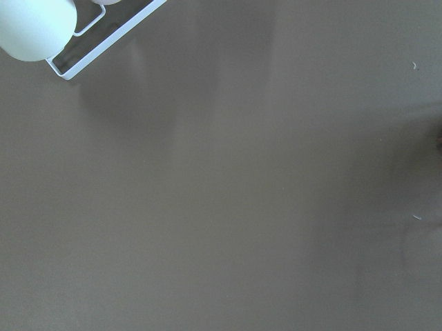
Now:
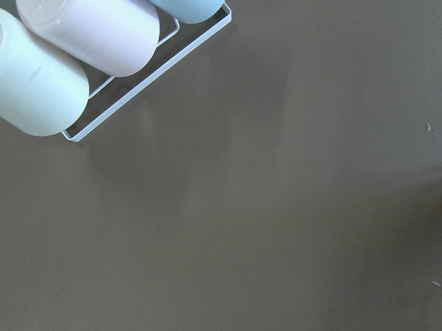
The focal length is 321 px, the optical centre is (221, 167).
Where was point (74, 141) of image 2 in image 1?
[65, 79]
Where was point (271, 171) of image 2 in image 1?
[258, 108]
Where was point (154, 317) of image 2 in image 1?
[143, 248]
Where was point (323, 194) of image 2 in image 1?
[308, 131]
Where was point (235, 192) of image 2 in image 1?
[222, 128]
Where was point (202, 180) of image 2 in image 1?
[190, 117]
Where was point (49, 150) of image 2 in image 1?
[40, 88]
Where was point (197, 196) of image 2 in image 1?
[185, 133]
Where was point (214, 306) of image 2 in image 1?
[201, 237]
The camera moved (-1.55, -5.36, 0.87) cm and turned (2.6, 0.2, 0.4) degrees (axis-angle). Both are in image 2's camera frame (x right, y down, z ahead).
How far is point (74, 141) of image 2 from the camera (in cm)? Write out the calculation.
Same point in image 1: (65, 79)
Lens distortion: small
With the camera's turn undone = (65, 79) rotated by (-2.6, -0.2, -0.4) degrees = (65, 95)
Shift in y = 95 - 141 = -46 px
Pixels from centre = 95 - 167 = -72 px
Depth = (focal length · move down - pixels from centre · move ahead) / shift = (321 · (-5.36) - (-72) · 0.87) / (-46) = (-1720.56 - (-62.64)) / (-46) = -1657.92 / (-46) = 36.0 cm
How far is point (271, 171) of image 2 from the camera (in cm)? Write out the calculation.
Same point in image 1: (258, 108)
Lens distortion: small
With the camera's turn undone = (258, 108) rotated by (-2.6, -0.2, -0.4) degrees = (256, 123)
Shift in y = 123 - 171 = -48 px
Pixels from centre = 123 - 167 = -44 px
Depth = (focal length · move down - pixels from centre · move ahead) / shift = (321 · (-5.36) - (-44) · 0.87) / (-48) = (-1720.56 - (-38.28)) / (-48) = -1682.28 / (-48) = 35.0 cm
